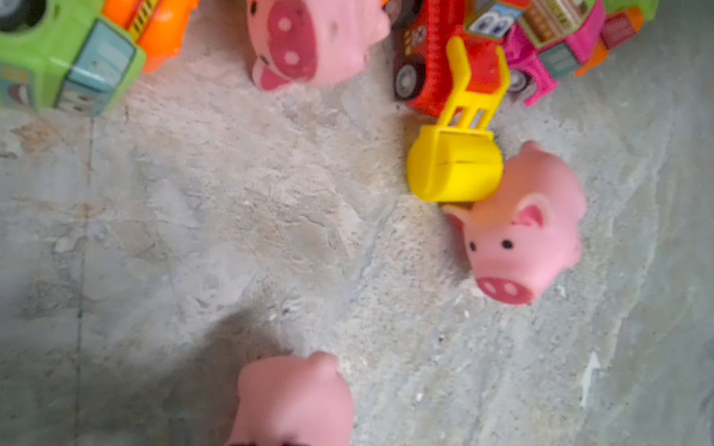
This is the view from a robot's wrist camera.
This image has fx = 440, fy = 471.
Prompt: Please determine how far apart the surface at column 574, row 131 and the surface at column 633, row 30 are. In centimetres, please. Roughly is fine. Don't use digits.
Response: Four centimetres

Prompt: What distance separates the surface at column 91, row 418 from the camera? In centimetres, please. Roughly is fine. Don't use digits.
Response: Nine centimetres

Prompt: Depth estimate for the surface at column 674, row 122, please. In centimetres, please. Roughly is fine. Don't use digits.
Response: Twenty-five centimetres

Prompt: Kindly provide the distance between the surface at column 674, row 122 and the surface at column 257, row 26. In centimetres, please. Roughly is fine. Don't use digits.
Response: Twenty-four centimetres

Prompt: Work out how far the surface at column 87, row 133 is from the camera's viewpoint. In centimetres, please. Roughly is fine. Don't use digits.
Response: Nine centimetres

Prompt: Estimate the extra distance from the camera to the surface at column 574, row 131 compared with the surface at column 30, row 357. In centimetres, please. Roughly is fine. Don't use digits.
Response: Twelve centimetres

